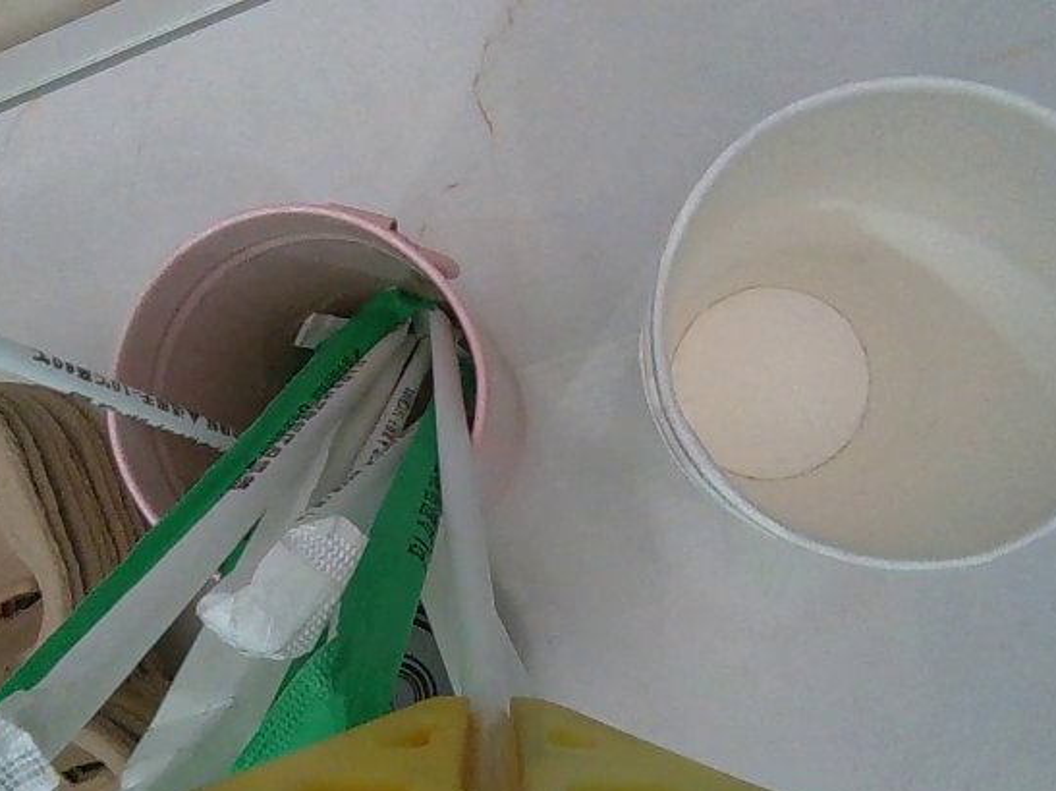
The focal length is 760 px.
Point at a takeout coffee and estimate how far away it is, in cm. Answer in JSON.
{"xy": [1004, 290], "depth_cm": 16.3}
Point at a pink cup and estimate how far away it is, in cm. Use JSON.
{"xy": [215, 328], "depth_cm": 21.7}
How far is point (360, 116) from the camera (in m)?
0.297
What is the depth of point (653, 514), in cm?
27.9
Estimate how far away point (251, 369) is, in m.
0.246
